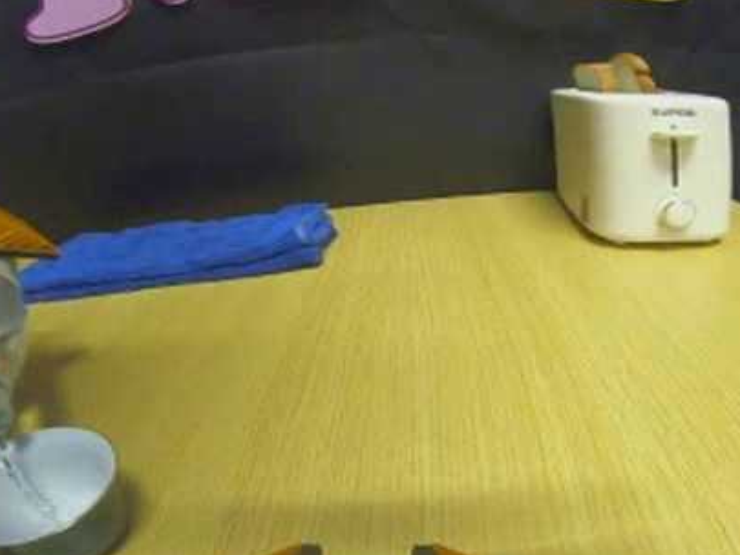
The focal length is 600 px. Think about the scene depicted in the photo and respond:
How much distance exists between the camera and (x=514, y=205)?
63.1cm

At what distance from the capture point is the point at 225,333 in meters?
0.418

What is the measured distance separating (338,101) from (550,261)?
308 mm

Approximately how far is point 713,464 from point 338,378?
21.0 centimetres

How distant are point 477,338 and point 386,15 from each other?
16.26 inches

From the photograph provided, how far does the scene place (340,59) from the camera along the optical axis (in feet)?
1.916

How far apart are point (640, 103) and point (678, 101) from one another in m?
0.033

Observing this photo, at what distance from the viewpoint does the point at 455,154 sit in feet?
2.142

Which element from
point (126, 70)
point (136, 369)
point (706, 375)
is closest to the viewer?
point (706, 375)

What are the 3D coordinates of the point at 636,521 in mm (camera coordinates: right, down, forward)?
(105, 104, 190)

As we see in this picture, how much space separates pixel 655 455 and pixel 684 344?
0.117 meters

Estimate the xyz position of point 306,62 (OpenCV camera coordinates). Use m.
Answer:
(-0.066, -0.262, 0.583)

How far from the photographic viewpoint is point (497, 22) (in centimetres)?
56.7

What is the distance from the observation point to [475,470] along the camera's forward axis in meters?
0.239

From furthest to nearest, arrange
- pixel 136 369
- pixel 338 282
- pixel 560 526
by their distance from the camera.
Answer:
pixel 338 282
pixel 136 369
pixel 560 526

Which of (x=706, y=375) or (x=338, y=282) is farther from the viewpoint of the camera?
(x=338, y=282)

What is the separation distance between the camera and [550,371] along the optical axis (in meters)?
0.309

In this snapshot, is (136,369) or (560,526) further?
(136,369)

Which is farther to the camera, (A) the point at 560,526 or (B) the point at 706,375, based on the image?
(B) the point at 706,375

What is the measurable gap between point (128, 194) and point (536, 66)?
0.493 m

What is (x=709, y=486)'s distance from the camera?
7.83 inches

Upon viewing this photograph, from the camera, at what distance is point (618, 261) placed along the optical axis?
449 millimetres

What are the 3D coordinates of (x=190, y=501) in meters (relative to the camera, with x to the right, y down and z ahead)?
(-0.082, 0.114, 0.238)
